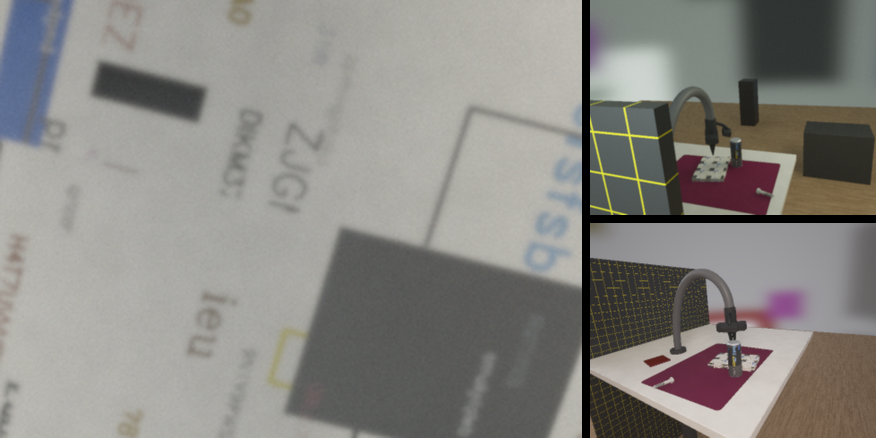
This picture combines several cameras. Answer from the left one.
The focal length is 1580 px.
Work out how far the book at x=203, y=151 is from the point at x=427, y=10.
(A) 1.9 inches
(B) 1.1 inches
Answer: B
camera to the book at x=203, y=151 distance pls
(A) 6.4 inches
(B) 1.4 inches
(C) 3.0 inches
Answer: A
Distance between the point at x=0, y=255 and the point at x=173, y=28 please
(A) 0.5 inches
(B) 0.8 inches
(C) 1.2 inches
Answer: C
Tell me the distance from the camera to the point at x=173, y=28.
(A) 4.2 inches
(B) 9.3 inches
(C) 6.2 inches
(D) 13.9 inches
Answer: C
